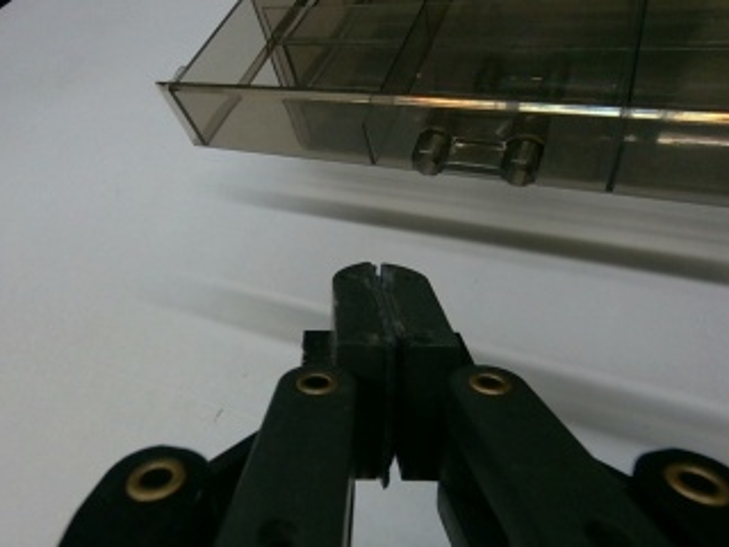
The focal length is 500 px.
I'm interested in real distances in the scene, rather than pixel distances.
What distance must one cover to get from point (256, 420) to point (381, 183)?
0.134 metres

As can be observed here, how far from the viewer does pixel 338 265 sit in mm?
233

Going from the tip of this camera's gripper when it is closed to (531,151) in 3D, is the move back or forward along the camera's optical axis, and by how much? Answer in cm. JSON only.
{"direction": "forward", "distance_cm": 2.1}

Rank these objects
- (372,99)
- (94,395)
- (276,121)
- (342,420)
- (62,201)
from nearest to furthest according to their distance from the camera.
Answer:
(342,420), (372,99), (276,121), (94,395), (62,201)

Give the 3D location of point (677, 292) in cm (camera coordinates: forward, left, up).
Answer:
(19.5, -11.9, -0.7)

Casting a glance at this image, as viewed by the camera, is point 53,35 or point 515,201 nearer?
point 515,201

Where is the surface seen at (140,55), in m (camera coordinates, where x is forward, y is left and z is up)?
(0.407, 0.190, 0.185)

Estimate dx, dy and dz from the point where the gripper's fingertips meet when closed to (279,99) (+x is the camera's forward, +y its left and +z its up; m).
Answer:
(0.042, 0.029, 0.061)

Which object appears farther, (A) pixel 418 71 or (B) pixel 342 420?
(A) pixel 418 71

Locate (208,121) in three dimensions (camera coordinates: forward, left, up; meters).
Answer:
(0.178, 0.057, 0.056)

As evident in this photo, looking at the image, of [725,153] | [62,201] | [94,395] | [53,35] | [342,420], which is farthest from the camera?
[53,35]

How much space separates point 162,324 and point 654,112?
208 millimetres

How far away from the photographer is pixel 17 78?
0.434m

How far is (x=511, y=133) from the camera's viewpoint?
0.136 m

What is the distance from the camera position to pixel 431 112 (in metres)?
0.140

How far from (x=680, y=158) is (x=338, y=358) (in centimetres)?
10.3

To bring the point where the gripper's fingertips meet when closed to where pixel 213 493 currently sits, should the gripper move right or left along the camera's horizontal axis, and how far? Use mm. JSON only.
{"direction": "left", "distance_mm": 20}

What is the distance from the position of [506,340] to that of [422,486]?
0.064 m

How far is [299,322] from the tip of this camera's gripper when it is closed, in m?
0.111

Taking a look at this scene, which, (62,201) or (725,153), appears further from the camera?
(62,201)

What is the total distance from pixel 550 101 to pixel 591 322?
98 mm

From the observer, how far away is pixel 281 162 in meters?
0.285

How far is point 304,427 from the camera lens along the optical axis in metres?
0.062

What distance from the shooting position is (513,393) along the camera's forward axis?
0.071m

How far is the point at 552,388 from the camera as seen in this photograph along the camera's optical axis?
182 millimetres

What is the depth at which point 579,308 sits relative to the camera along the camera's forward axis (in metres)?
0.198

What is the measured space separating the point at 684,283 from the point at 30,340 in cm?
29.8
